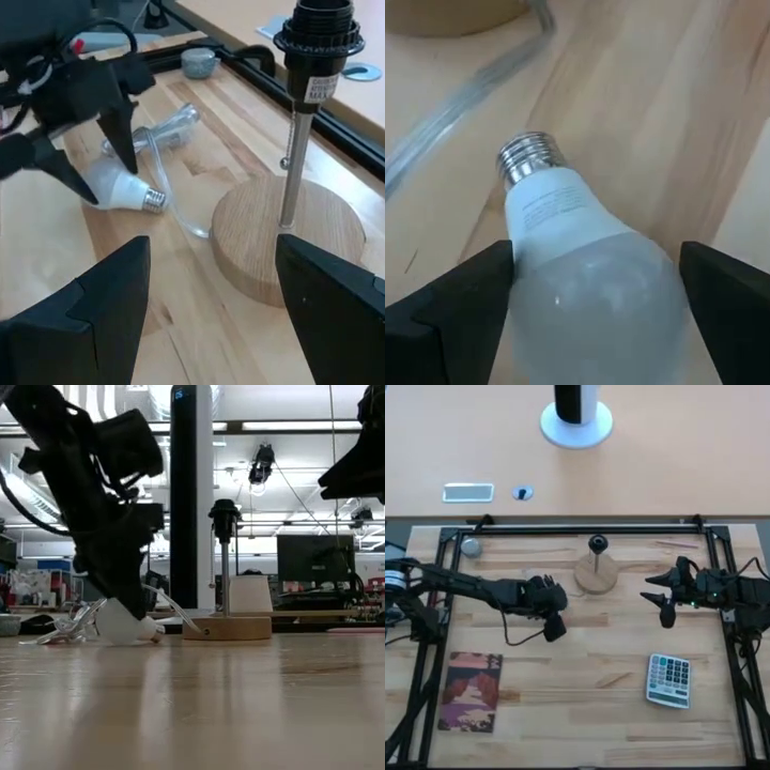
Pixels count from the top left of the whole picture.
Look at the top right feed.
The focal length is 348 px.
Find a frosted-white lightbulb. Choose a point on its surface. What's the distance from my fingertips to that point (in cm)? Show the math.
Where the fingertips would meet: at (598, 256), depth: about 11.0 cm
Frosted-white lightbulb: at (589, 284), depth: about 8.9 cm
Ahead = object depth - fingertip depth = 8.9 - 11.0 = -2.1 cm
Right of the fingertips: about -0.4 cm
Down from the fingertips: about 0.3 cm
Total distance = sqrt(ahead^2 + right^2 + down^2) = sqrt((-2.1)^2 + (-0.4)^2 + 0.3^2) = 2.2 cm
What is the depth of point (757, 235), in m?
0.125
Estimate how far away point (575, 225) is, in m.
0.100
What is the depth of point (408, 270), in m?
0.130
